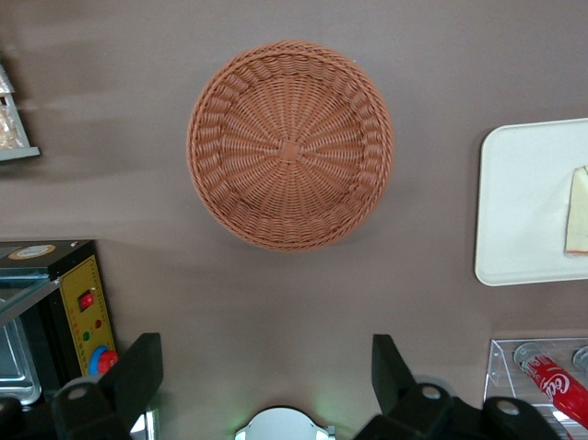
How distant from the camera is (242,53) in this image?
469mm

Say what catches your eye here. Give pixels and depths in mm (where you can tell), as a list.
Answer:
- sandwich (580,211)
- basket (290,146): 548 mm
- tray (524,211): 572 mm

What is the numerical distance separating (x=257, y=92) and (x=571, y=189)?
1.683 feet

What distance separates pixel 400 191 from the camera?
1.877 feet

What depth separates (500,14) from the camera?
1.631 feet

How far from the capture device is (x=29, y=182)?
23.25 inches

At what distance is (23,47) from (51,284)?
35.2 cm

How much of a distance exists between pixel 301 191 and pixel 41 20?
0.450 meters

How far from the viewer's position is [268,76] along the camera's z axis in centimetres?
51.4

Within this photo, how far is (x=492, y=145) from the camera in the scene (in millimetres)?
542

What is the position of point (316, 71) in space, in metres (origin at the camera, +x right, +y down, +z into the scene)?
(0.032, -0.208, 0.500)

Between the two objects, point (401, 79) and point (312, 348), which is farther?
point (312, 348)

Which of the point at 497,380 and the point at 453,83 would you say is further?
the point at 497,380

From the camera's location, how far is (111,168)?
22.81 inches

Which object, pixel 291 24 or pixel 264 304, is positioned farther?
pixel 264 304

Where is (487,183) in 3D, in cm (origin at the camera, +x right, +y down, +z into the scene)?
(30.5, -5.8, 56.1)

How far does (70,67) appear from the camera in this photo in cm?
53.8

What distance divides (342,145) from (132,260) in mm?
409
